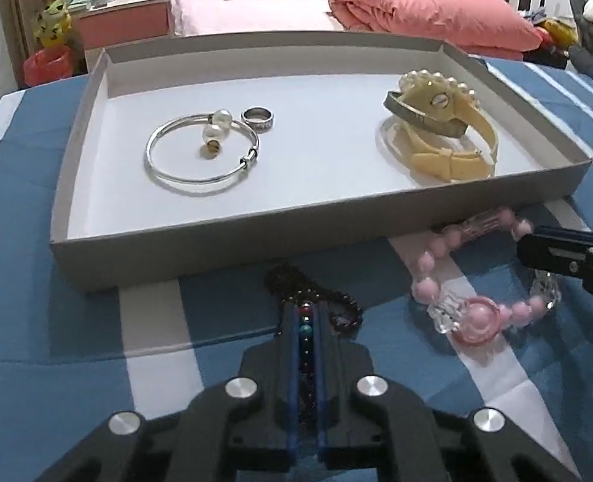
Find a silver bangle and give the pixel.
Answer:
(200,156)

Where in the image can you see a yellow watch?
[449,140]

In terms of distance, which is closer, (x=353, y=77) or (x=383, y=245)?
(x=383, y=245)

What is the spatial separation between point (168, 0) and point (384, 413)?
6.208ft

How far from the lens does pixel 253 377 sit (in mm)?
84

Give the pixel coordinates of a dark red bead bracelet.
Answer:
(344, 306)

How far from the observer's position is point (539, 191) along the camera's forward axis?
202mm

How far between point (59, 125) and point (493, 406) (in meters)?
0.320

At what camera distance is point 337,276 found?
171mm

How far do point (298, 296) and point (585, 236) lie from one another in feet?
0.496

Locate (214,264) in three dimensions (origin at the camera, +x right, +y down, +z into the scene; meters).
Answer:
(-0.035, 0.010, 0.160)

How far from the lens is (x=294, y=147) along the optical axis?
0.231 metres

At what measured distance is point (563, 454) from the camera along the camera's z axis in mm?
115

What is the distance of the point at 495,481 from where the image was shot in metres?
0.048

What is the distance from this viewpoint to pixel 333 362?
0.090 metres

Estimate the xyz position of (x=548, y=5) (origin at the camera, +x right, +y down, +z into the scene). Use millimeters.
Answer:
(1898, -1746, 1946)

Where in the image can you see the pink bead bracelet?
[479, 306]

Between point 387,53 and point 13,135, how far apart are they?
338mm

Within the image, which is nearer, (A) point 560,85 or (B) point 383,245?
(B) point 383,245

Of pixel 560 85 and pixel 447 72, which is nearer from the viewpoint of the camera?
pixel 447 72

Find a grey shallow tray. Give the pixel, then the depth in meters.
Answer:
[209, 245], 0.149 meters

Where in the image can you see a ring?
[259,119]

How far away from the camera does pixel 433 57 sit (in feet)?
1.100
